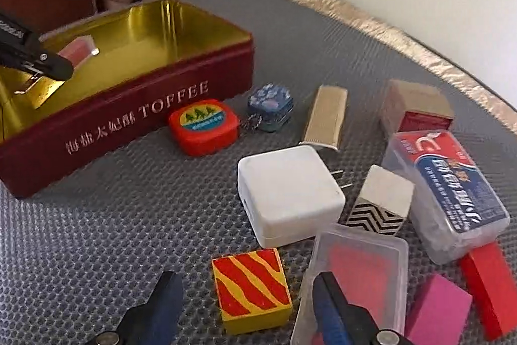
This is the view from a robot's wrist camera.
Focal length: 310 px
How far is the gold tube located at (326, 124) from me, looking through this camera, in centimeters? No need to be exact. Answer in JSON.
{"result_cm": 23}
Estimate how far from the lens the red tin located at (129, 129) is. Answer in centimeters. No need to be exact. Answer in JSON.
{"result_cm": 24}
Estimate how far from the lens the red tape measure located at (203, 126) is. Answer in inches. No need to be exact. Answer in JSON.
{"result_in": 9}
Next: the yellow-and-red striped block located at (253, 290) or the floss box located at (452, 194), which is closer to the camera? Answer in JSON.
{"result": "yellow-and-red striped block"}
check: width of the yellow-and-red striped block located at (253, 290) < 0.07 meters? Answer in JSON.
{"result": true}
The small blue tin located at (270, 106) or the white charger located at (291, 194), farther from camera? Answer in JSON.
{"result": "small blue tin"}
